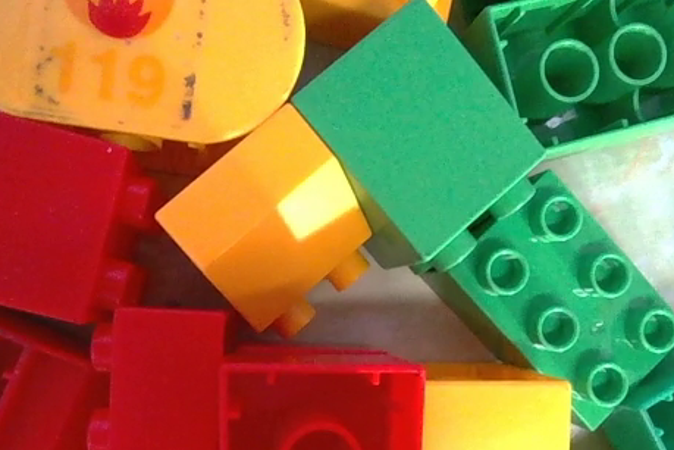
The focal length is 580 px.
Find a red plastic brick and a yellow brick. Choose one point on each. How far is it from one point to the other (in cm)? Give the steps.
Red plastic brick: pixel (0, 209), depth ≈ 9.7 cm
Yellow brick: pixel (270, 224), depth ≈ 10.4 cm
Gap in the image plane ≈ 4.5 cm
Depth gap = 10.4 - 9.7 = 0.7 cm
Total distance = sqrt(gap in the image plane^2 + depth gap^2) = sqrt(4.5^2 + 0.7^2) = 4.6 cm
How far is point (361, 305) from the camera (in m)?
0.14
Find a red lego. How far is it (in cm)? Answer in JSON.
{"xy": [319, 430], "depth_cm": 8.8}
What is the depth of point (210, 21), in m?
0.10
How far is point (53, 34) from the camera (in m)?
0.10
